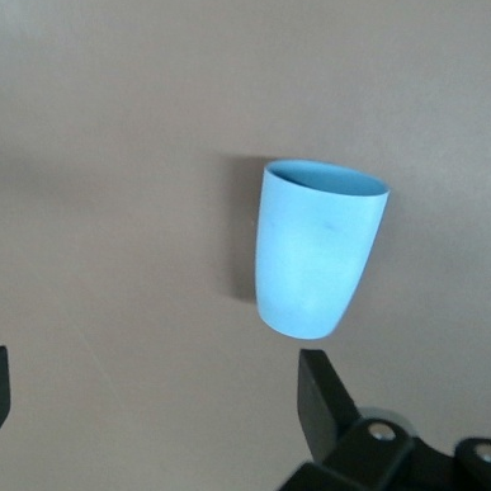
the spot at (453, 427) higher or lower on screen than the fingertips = lower
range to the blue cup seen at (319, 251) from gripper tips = 17.7 centimetres
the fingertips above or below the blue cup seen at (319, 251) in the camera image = below
